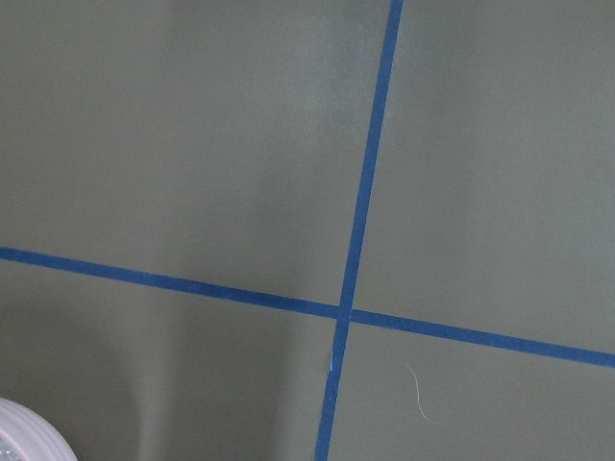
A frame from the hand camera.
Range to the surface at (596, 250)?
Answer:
approximately 0.349 metres
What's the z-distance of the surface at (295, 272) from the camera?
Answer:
approximately 0.353 metres
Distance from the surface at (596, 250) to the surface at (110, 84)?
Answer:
approximately 0.419 metres
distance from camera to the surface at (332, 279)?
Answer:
approximately 0.352 metres
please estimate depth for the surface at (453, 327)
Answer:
approximately 0.345 metres
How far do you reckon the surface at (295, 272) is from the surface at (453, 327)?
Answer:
approximately 0.130 metres
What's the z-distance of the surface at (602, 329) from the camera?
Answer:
approximately 0.342 metres
